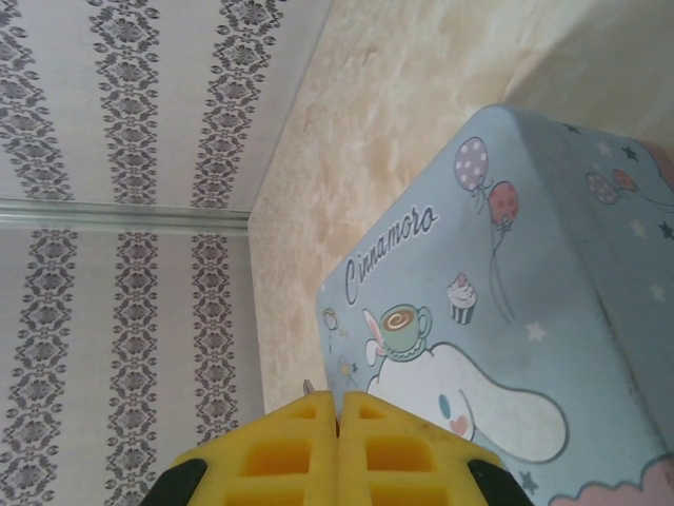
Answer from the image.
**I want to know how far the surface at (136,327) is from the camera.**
around 28.6 inches

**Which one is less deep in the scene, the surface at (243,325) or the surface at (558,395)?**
the surface at (558,395)

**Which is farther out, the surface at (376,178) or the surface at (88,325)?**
the surface at (88,325)

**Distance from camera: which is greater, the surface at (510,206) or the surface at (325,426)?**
the surface at (510,206)

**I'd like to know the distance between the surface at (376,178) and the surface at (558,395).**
around 10.3 inches

